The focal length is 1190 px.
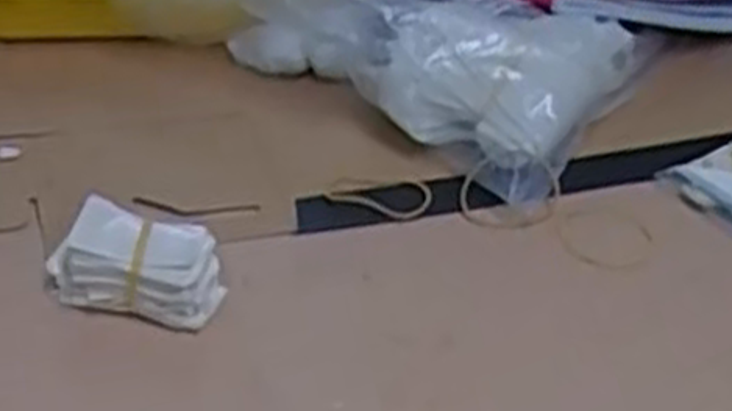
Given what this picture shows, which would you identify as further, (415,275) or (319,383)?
(415,275)

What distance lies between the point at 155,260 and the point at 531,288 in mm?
169

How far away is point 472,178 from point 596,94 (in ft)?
0.279

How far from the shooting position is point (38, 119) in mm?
622

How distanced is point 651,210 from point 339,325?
170 millimetres

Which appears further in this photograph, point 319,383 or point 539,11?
point 539,11

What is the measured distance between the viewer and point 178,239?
0.507m

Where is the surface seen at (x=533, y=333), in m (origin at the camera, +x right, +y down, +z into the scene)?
(0.071, 0.055, 0.512)

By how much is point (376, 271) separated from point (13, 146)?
0.201m

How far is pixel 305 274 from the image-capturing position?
0.541 meters

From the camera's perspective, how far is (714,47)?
69.1 centimetres

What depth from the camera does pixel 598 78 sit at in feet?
2.016

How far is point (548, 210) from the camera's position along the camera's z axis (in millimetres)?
582

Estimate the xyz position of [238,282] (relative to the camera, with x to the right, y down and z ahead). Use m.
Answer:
(-0.058, 0.034, 0.531)

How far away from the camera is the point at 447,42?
1.925 feet

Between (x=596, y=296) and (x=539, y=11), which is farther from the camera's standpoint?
(x=539, y=11)

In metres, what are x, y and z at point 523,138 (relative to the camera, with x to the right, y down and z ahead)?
(0.076, -0.032, 0.580)

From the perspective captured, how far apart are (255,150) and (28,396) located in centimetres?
18.2

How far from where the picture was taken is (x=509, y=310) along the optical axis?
1.724 ft

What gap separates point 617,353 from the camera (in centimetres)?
50.1

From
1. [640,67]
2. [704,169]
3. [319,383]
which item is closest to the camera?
[319,383]

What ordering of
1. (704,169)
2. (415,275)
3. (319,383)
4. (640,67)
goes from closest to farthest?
(319,383) < (415,275) < (704,169) < (640,67)
